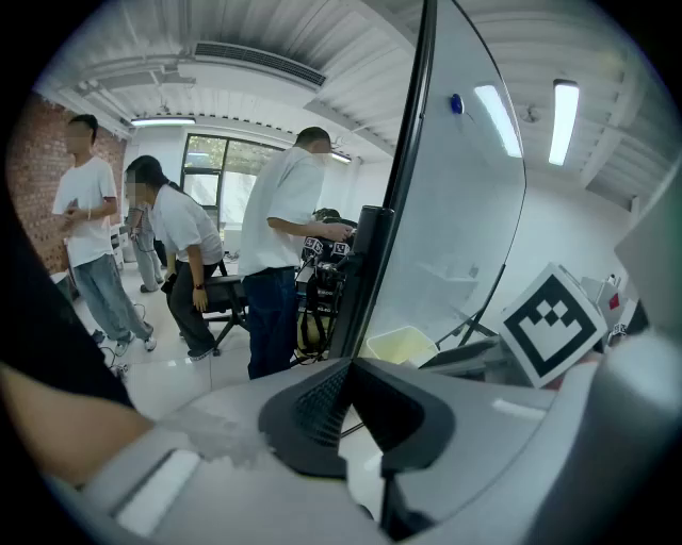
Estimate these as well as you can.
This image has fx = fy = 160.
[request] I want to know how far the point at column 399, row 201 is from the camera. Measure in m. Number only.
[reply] 0.157
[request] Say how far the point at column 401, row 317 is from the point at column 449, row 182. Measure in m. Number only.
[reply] 0.237
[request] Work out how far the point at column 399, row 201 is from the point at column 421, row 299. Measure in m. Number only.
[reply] 0.202
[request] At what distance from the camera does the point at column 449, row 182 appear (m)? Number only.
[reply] 0.197
